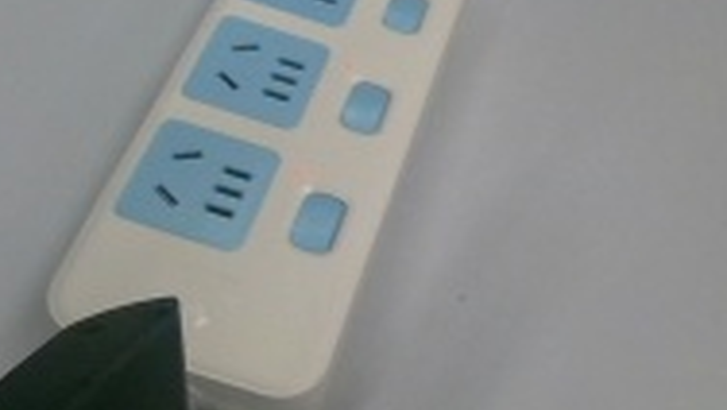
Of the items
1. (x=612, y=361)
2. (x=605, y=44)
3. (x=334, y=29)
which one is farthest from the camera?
(x=605, y=44)

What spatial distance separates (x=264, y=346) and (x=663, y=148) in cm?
16.4

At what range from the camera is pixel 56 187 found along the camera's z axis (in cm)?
26.2

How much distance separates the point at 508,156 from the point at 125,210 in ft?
0.41

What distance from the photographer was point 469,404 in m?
0.23

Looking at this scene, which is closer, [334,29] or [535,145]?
[334,29]

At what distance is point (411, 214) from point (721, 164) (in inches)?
4.56

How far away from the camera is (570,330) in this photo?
249 mm

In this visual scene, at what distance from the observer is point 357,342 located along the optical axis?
0.24 m

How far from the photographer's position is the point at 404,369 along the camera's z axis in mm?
239

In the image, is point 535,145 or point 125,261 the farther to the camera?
point 535,145

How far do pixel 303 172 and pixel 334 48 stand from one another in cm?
4.6

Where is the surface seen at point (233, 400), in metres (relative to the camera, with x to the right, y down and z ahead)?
(-0.031, 0.048, 0.209)

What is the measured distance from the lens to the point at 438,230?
26.5 cm

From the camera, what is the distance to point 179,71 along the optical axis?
0.25 metres

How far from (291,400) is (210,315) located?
29 millimetres

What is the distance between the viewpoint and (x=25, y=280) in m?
0.24

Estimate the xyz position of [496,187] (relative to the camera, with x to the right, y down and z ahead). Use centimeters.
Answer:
(4.5, -0.6, 27.6)

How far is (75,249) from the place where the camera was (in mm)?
218

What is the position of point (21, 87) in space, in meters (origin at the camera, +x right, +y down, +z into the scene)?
(-0.105, -0.036, 0.280)

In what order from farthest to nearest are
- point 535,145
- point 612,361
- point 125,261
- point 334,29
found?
point 535,145, point 334,29, point 612,361, point 125,261

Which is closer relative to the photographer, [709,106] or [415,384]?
[415,384]

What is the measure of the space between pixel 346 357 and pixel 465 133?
0.301 ft
